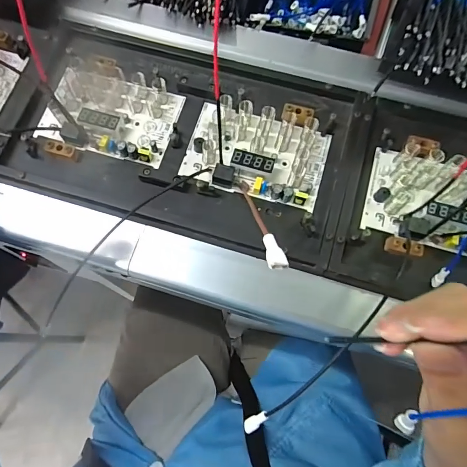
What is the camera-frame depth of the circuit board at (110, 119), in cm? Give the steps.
Opposite edges: (54, 90), (172, 134)
Actual span parallel to the image plane: about 12.9 cm
Span in pixels = sqrt((172 - 54)^2 + (134 - 90)^2) = 126 px
Focal length: about 340 px
Depth = focal length * actual span / span in pixels = 340 * 12.9 / 126 = 34.8 cm
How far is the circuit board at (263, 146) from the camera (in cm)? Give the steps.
Opposite edges: (193, 132), (324, 169)
Actual span parallel to the image plane: about 13.4 cm
Span in pixels = sqrt((324 - 193)^2 + (169 - 132)^2) = 136 px
Depth = focal length * actual span / span in pixels = 340 * 13.4 / 136 = 33.5 cm
